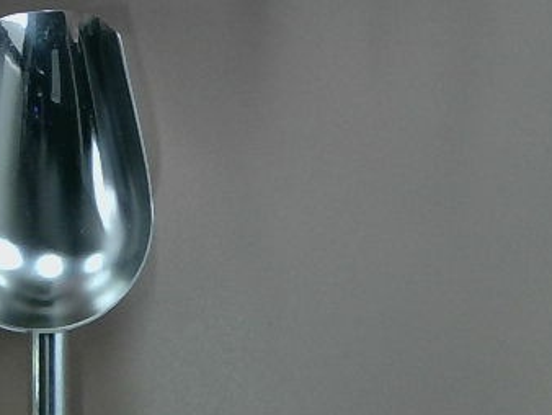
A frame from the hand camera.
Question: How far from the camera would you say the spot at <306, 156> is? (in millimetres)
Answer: 373 mm.

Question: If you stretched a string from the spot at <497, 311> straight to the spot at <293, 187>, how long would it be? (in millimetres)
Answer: 122 mm.

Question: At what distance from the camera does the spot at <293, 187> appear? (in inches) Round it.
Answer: 15 in.

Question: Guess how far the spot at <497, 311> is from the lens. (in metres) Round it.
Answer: 0.39 m.

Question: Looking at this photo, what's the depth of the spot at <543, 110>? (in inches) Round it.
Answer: 15 in.

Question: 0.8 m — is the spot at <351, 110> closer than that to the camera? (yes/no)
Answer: Yes.

